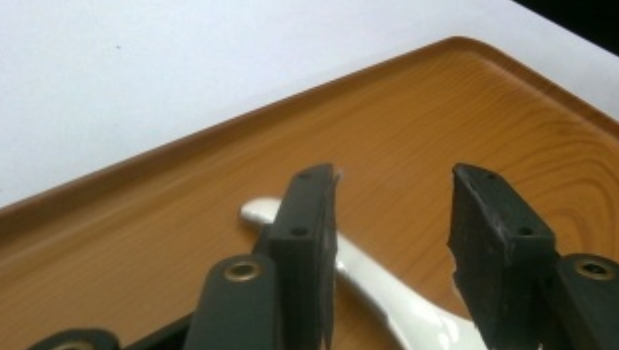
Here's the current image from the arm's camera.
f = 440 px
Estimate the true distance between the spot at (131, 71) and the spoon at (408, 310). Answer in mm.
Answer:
The distance is about 174 mm.
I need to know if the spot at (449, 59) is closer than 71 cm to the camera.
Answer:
yes
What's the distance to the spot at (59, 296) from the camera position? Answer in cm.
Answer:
It's about 13.5 cm away.
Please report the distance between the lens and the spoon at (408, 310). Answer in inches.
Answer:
Estimated at 6.0 in.
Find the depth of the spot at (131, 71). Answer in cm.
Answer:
It's 22.5 cm away.
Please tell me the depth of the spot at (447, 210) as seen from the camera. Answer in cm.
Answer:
That's 20.3 cm.
